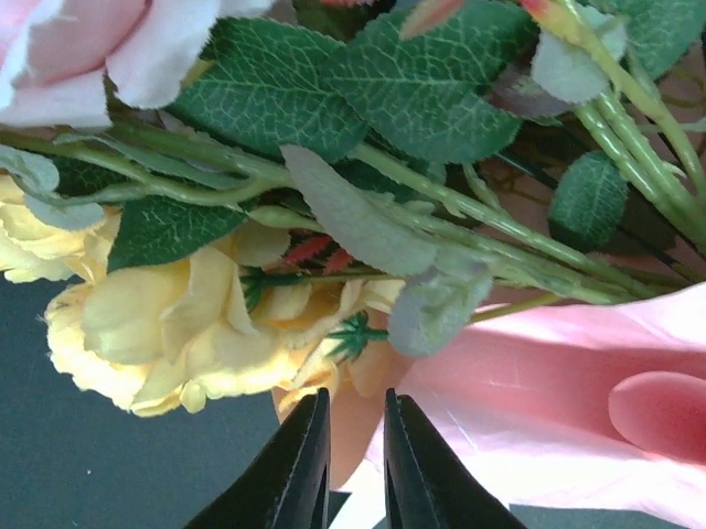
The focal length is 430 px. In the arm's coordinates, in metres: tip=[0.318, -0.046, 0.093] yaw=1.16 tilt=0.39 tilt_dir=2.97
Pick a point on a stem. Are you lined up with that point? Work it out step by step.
Stem: pixel (376, 159)
Where the gripper would land: (369, 367)
Offset right in the image ≈ 0.004 m
Offset up in the image ≈ 0.058 m
Image right, in the arm's axes = (cos(yaw), sin(yaw)) = (cos(1.16), sin(1.16)) = (0.399, 0.917)
Image up, in the arm's axes = (-sin(yaw), cos(yaw)) = (-0.917, 0.399)
Move = offset right · image right + offset up · image up = 0.004 · (0.399, 0.917) + 0.058 · (-0.917, 0.399) = (-0.052, 0.027) m
New position = tip + move = (0.318, -0.046) + (-0.052, 0.027) = (0.266, -0.019) m
Distance to move = √((-0.052)² + 0.027²) = 0.059 m
Lined up (within 0.02 m)? 0.059 ≥ 0.02, so no
